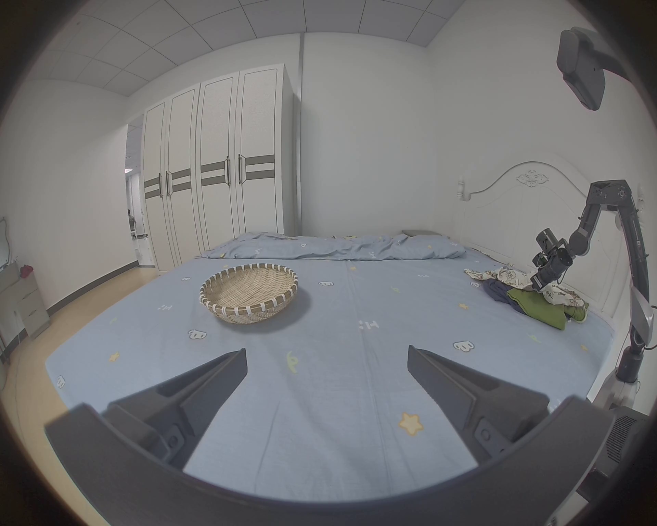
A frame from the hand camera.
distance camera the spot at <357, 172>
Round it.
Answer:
6 ft.
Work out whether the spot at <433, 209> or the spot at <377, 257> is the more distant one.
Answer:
The spot at <433, 209>.
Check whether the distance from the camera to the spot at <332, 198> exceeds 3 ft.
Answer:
Yep.
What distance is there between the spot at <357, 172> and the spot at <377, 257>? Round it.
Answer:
4 ft.
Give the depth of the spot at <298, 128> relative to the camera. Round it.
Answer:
5 ft.
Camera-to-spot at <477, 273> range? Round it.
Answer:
2 ft.
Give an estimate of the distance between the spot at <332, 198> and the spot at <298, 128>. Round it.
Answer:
3 ft.
